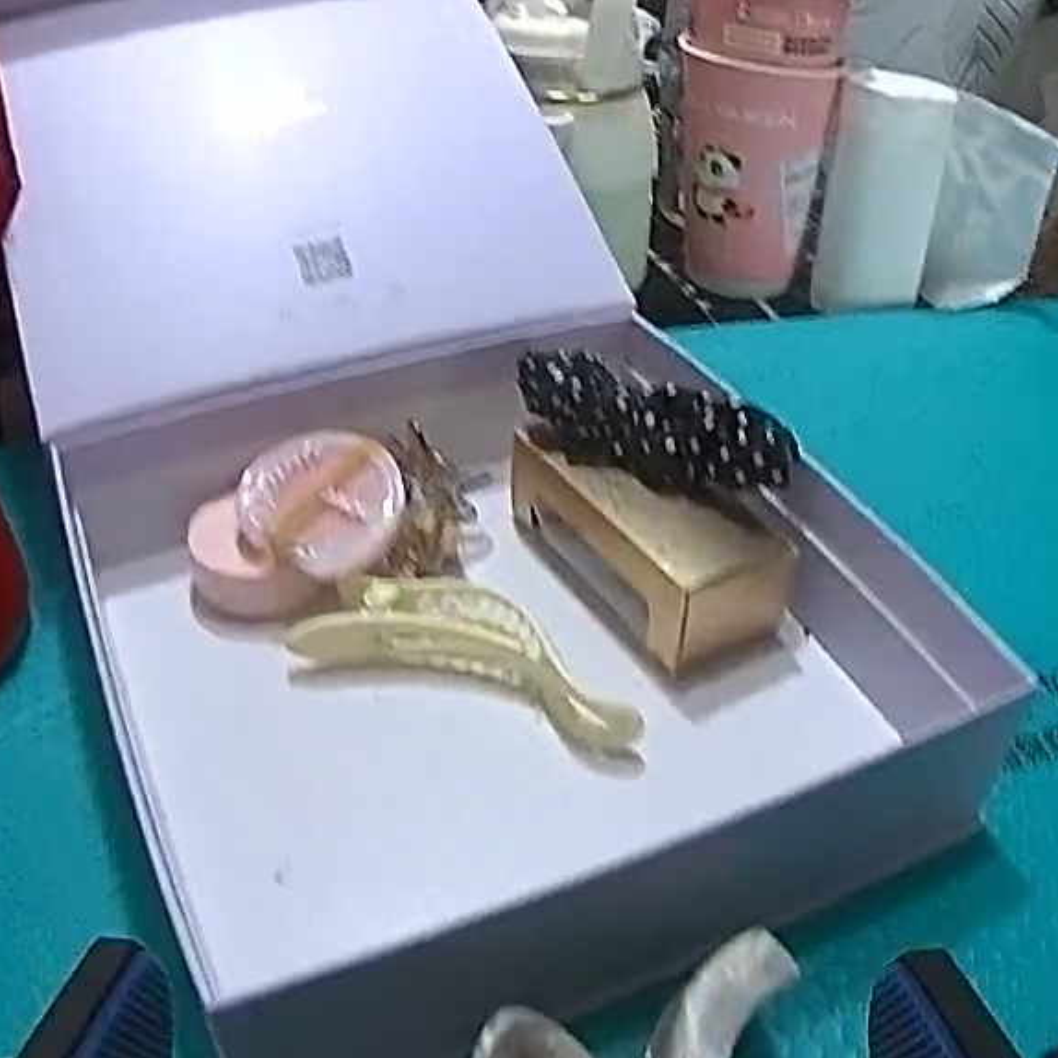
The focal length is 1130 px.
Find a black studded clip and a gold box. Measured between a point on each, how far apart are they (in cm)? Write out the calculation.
Black studded clip: at (664, 424), depth ≈ 34.9 cm
Gold box: at (664, 553), depth ≈ 33.4 cm
Gap in the image plane ≈ 4.2 cm
Depth gap = 34.9 - 33.4 = 1.5 cm
Straight-line distance = sqrt(gap in the image plane^2 + depth gap^2) = sqrt(4.2^2 + 1.5^2) = 4.5 cm
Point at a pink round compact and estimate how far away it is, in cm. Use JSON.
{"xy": [295, 526], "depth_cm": 34.9}
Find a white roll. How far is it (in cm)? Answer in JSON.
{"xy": [885, 185], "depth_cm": 50.8}
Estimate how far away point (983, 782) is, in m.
0.293
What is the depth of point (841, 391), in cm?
47.7
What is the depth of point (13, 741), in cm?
32.8
